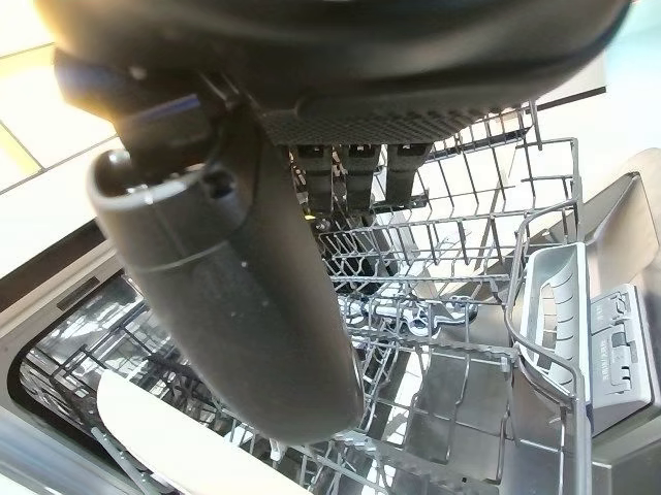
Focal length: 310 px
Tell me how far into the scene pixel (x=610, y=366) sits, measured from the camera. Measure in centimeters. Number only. 25.4
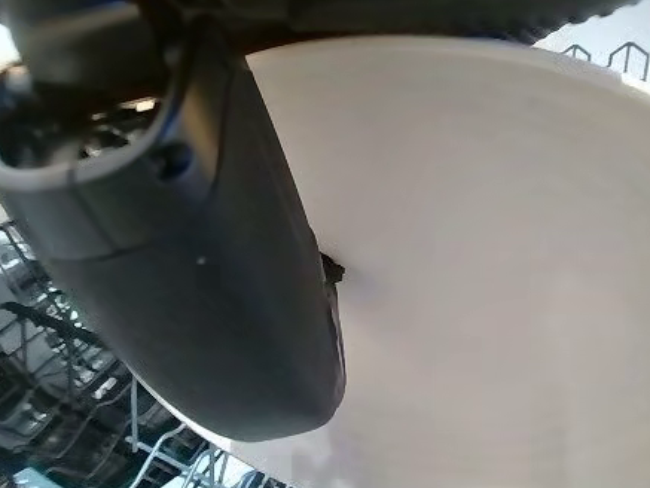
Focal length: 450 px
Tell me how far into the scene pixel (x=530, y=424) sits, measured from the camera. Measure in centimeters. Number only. 15.7
